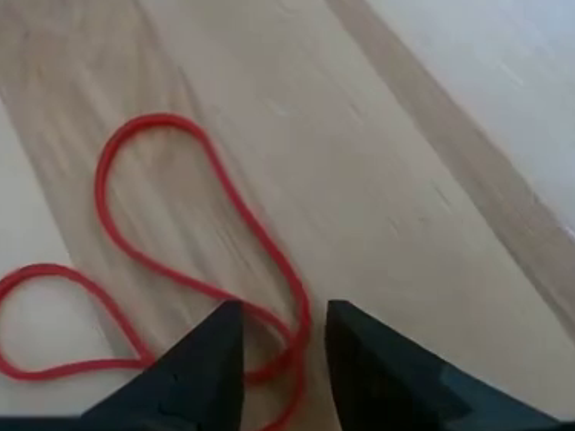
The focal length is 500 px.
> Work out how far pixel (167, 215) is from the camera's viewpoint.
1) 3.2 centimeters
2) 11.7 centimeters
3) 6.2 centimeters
2
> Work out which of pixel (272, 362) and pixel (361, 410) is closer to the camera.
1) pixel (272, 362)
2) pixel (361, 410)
2
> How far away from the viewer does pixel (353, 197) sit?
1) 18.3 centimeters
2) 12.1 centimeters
2
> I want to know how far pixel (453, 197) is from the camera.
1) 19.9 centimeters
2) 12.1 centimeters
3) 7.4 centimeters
2
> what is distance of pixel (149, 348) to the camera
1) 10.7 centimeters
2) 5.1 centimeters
1
